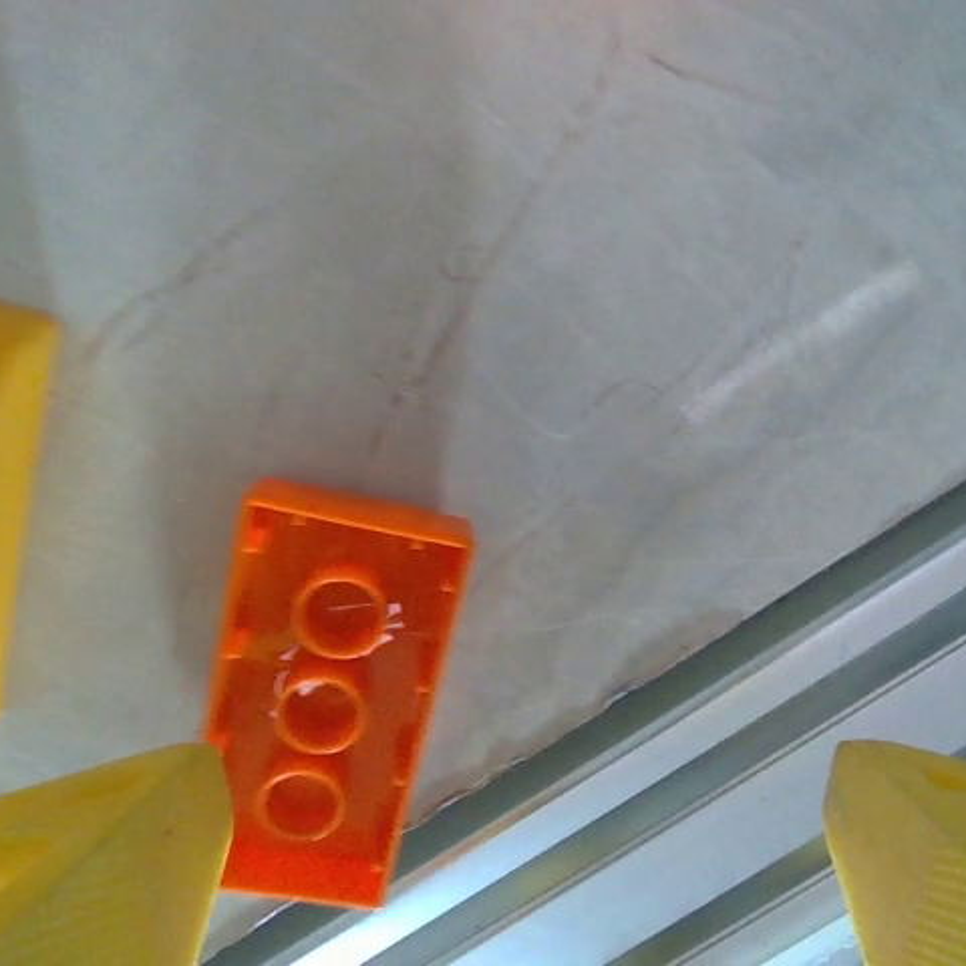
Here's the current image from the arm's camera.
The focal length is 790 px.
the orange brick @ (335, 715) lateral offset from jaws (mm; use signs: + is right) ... -28
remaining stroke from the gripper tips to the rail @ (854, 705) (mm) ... 40
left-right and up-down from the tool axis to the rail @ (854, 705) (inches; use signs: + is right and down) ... +2.3, +0.9
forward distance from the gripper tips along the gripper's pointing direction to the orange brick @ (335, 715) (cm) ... 2.2
